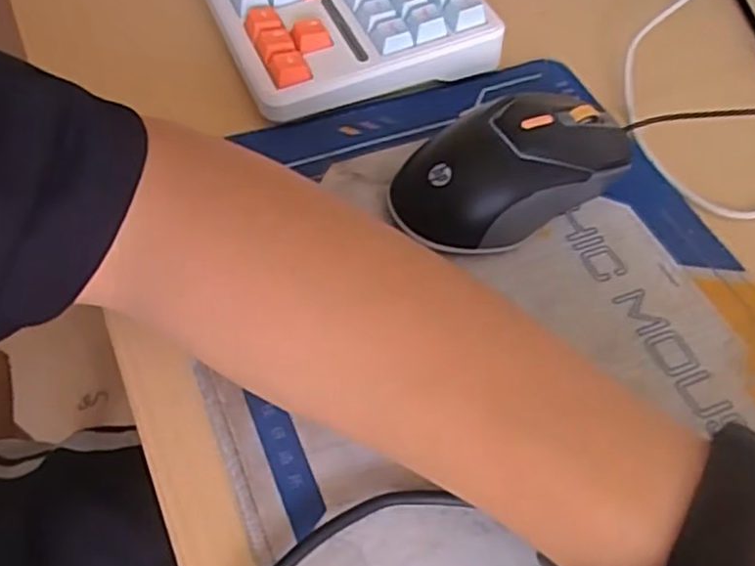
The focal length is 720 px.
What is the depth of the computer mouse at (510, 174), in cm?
33.1
